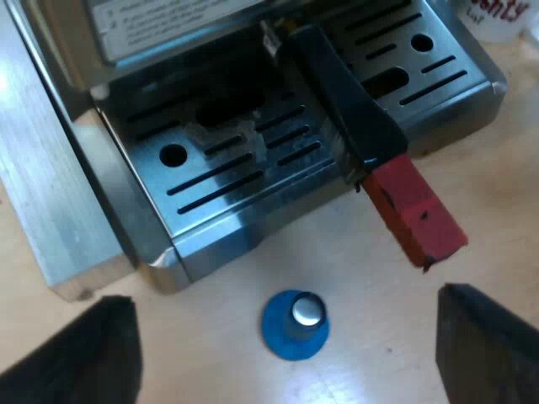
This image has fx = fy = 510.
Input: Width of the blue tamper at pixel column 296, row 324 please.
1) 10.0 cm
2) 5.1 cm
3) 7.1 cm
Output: 2) 5.1 cm
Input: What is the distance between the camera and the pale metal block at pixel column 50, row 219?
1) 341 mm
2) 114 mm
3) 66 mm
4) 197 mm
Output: 1) 341 mm
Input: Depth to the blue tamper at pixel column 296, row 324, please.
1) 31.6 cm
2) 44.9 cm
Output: 1) 31.6 cm
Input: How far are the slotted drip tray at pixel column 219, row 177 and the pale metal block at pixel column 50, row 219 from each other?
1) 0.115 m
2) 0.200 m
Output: 1) 0.115 m
